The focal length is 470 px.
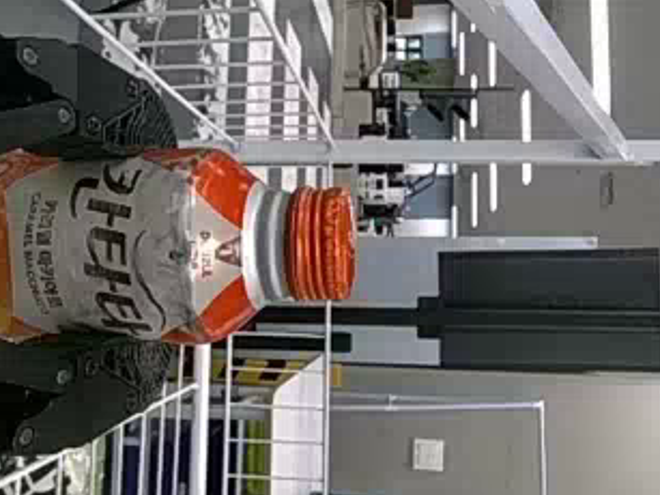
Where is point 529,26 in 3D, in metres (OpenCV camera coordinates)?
(0.075, -0.083, 0.171)

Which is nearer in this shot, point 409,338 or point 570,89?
point 570,89

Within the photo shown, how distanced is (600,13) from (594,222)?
1.642 meters

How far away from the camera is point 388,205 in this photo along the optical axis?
812.6 centimetres

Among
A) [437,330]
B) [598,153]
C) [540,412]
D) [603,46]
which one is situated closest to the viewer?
[598,153]

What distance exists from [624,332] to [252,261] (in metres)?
1.356

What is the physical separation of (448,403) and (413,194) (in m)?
6.423

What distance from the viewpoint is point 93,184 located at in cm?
13.8

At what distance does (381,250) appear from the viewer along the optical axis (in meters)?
2.069

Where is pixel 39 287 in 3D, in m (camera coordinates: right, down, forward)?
(-0.086, 0.012, 0.140)

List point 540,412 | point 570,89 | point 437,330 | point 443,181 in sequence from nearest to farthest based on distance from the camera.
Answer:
point 570,89, point 437,330, point 540,412, point 443,181

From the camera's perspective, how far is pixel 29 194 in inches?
5.51

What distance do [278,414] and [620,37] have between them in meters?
3.674

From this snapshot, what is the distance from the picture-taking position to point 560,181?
14.897ft

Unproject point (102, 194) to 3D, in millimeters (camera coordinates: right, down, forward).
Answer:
(-66, -15, 137)

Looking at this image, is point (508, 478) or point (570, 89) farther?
point (508, 478)

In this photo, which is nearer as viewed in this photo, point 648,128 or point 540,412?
point 540,412

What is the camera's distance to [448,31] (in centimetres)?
984.2

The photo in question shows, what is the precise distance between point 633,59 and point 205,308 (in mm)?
3859

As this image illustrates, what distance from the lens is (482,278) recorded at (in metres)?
1.276

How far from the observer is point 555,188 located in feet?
15.204

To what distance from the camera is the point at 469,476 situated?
1.831m

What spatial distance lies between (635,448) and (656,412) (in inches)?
6.54
